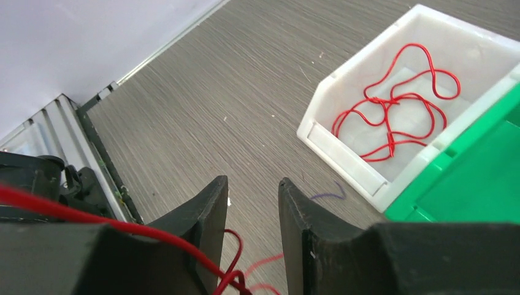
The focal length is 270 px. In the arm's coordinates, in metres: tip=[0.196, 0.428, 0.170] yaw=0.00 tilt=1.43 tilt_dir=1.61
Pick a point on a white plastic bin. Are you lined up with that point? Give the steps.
White plastic bin: at (470, 51)
Going straight down, the gripper lands at: (292, 241)
Offset right in the picture ~ 0.194 m
Offset up in the picture ~ 0.150 m
Picture right, in the arm's axes = (cos(yaw), sin(yaw)) = (cos(0.00), sin(0.00)) = (1.000, 0.000)
Picture up, in the arm's axes = (-sin(yaw), cos(yaw)) = (0.000, 1.000)
Move = offset right * picture right + offset up * picture up = 0.194 * (1.000, 0.000) + 0.150 * (0.000, 1.000) = (0.194, 0.150) m
New position = tip + move = (0.196, 0.428) + (0.194, 0.150) = (0.390, 0.578) m
Distance to move = sqrt(0.194**2 + 0.150**2) = 0.245 m
Lined up (within 0.02 m)? 0.245 >= 0.02, so no
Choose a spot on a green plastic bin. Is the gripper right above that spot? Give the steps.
Green plastic bin: at (465, 188)
Going straight down, the gripper lands at: (292, 241)
Offset right in the picture ~ 0.171 m
Offset up in the picture ~ 0.038 m
Picture right, in the arm's axes = (cos(yaw), sin(yaw)) = (cos(0.00), sin(0.00)) = (1.000, 0.000)
Picture up, in the arm's axes = (-sin(yaw), cos(yaw)) = (0.000, 1.000)
Move = offset right * picture right + offset up * picture up = 0.171 * (1.000, 0.000) + 0.038 * (0.000, 1.000) = (0.171, 0.038) m
New position = tip + move = (0.196, 0.428) + (0.171, 0.038) = (0.367, 0.466) m
Distance to move = sqrt(0.171**2 + 0.038**2) = 0.175 m
Lined up (within 0.02 m)? 0.175 >= 0.02, so no
